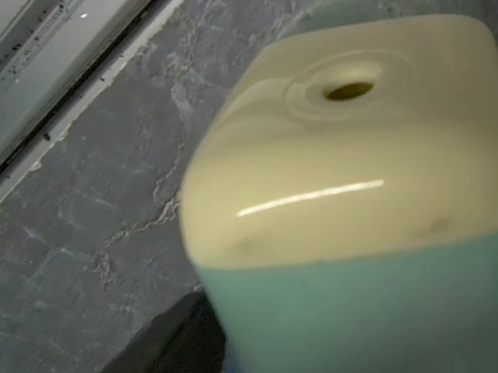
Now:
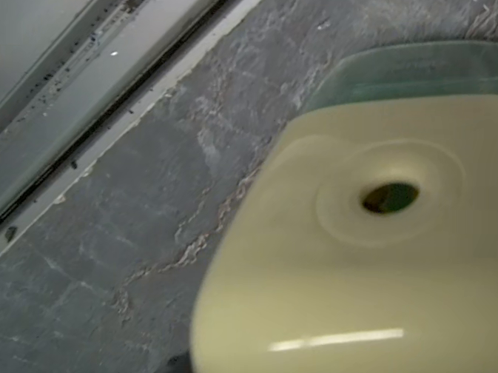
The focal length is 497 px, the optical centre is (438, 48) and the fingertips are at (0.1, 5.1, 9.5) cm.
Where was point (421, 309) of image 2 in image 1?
[378, 158]
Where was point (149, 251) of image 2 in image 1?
[128, 211]
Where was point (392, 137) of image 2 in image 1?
[350, 49]
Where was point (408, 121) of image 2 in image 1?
[364, 37]
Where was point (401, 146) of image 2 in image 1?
[358, 55]
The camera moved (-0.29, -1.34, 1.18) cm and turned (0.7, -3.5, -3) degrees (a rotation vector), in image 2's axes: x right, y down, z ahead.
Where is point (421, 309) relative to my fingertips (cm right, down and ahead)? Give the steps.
Match in image 1: (378, 158)
Lens distortion: small
Without the rotation = (378, 158) rotated by (-0.7, 3.5, 3) degrees = (403, 161)
Parallax in y = 161 - 309 = -148 px
Pixels from centre = 161 - 48 = 113 px
Depth = (focal length * move down - pixels from centre * move ahead) / parallax = (497 * (-1.34) - 113 * 1.18) / (-148) = (-665.98 - 133.34) / (-148) = -799.32 / (-148) = 5.4 cm
Right of the camera: about -0.2 cm
Down from the camera: about 2.6 cm
Offset = (right, down, depth) - fingertips = (-0.2, 2.6, 5.4) - (0.1, 5.1, 9.5) = (-0.3, -2.5, -4.1) cm
Is that point where the fingertips would close? no
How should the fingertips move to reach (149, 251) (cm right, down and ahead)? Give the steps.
Match in image 1: (128, 211)
Lens distortion: small
Without the rotation = (128, 211) rotated by (-0.7, 3.5, 3) degrees = (160, 197)
Parallax in y = 197 - 251 = -54 px
Pixels from centre = 197 - 48 = 149 px
Depth = (focal length * move down - pixels from centre * move ahead) / parallax = (497 * (-1.34) - 149 * 1.18) / (-54) = (-665.98 - 175.82) / (-54) = -841.8 / (-54) = 15.6 cm
Right of the camera: about -9.1 cm
Down from the camera: about 6.0 cm
Offset = (right, down, depth) - fingertips = (-9.1, 6.0, 15.6) - (0.1, 5.1, 9.5) = (-9.2, 0.9, 6.1) cm
Is that point where the fingertips would close? no
